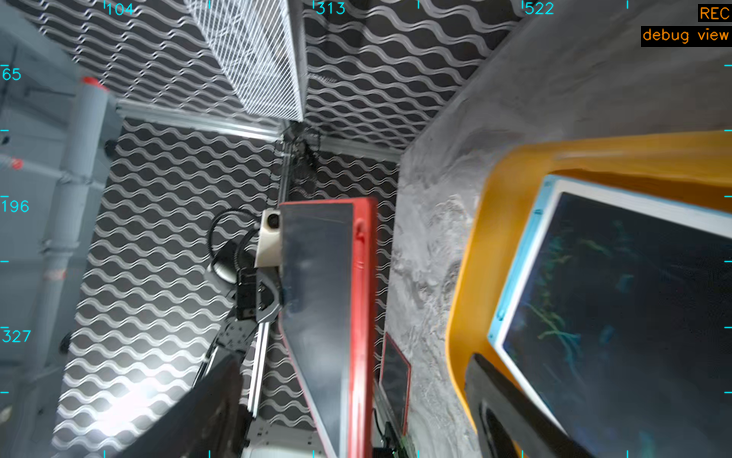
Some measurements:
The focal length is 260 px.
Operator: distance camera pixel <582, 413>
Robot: Depth: 195 mm.
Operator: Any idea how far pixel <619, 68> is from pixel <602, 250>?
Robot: Around 157 mm, point to point.
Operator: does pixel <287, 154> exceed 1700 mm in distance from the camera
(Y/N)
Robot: N
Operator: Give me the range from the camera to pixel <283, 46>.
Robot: About 327 mm.
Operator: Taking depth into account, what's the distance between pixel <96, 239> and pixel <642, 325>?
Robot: About 1194 mm apart.
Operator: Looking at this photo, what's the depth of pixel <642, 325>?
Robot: Close to 164 mm.
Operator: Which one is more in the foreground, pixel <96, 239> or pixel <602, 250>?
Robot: Pixel <602, 250> is closest.
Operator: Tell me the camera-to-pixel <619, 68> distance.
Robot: 226 mm.
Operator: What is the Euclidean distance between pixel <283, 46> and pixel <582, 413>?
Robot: About 456 mm.
